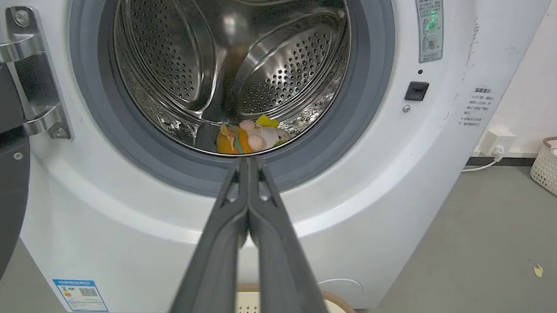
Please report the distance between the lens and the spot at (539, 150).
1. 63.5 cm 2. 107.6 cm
2.
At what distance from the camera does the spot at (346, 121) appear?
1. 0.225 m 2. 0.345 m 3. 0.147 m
2.
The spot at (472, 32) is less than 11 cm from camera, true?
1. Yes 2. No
2.
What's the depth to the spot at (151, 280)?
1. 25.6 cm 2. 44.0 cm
2.
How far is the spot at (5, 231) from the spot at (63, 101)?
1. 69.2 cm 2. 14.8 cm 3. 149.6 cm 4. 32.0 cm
2.
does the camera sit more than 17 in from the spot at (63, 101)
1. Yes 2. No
2.
